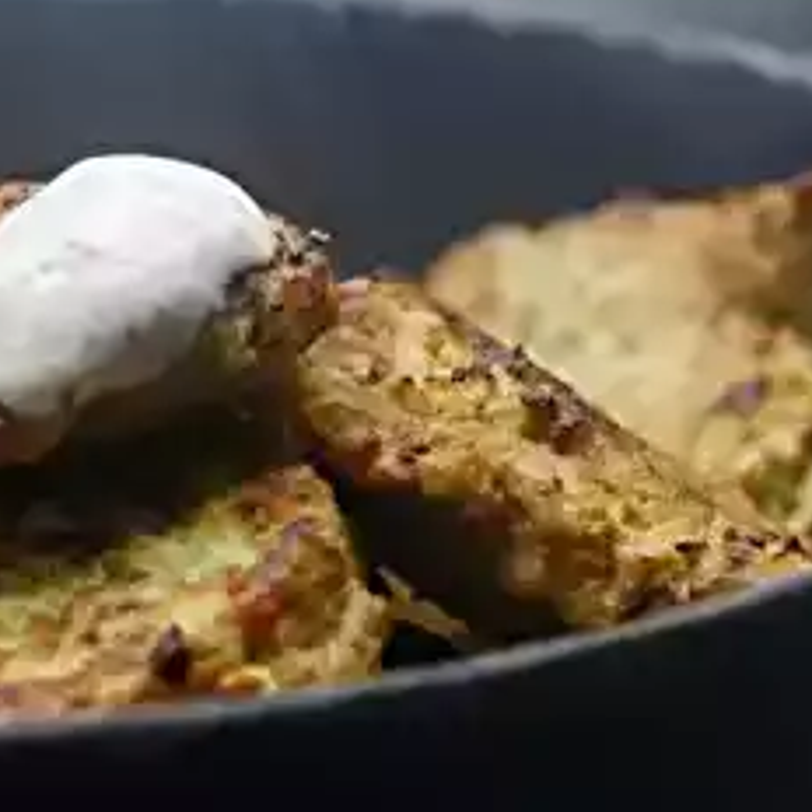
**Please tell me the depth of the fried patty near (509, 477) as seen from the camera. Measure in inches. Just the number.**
19.2

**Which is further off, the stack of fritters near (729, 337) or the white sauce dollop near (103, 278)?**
stack of fritters

